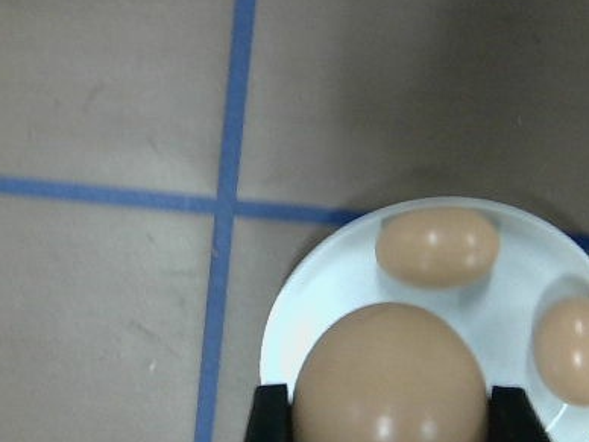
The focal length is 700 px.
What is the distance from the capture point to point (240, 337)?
376 millimetres

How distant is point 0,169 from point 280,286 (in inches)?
5.97

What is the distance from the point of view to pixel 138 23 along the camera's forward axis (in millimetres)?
333

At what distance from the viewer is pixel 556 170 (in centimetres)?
34.4

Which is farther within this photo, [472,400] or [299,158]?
[299,158]

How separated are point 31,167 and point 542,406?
293 mm

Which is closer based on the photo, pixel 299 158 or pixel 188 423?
pixel 299 158

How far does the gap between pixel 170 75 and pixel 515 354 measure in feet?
0.743

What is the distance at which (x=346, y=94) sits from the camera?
0.338 meters

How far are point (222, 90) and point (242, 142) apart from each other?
2.7 cm

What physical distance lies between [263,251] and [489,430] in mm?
224

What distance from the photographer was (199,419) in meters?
0.391

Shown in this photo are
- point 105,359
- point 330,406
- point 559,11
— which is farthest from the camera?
point 105,359

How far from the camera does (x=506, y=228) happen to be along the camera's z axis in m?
0.342

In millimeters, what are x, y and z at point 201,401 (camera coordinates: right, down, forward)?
(-51, 98, 388)

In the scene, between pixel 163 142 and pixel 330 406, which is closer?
pixel 330 406

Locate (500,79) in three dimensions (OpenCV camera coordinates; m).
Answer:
(0.099, -0.068, 0.333)

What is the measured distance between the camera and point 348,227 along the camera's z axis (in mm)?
339

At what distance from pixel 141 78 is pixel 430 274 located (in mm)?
166

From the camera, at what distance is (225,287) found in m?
0.369

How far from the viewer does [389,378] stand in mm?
137

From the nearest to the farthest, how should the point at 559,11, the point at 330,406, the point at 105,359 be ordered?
the point at 330,406 < the point at 559,11 < the point at 105,359

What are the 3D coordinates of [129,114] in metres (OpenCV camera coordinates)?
(-0.080, -0.052, 0.345)
